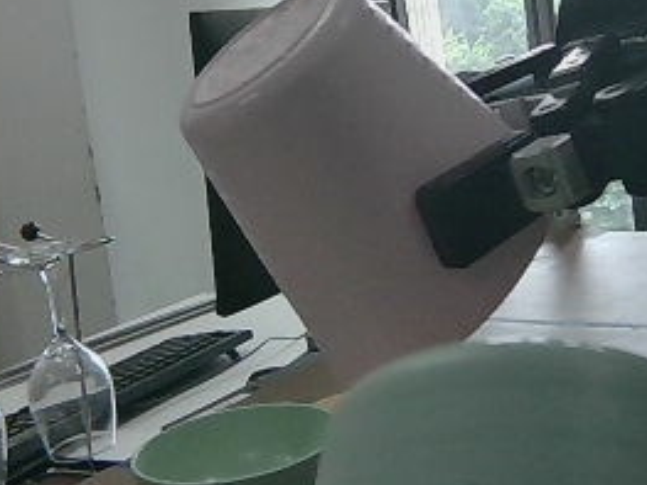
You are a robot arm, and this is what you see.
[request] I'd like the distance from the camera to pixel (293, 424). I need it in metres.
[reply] 0.804 m
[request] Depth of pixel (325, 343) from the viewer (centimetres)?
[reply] 29.5 cm
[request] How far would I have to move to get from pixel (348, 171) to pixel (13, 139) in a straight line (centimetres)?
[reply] 254.0 cm
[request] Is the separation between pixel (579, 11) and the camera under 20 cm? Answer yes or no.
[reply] no
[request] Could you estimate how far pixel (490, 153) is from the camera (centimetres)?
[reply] 27.4 cm
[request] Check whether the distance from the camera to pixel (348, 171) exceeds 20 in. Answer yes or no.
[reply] no
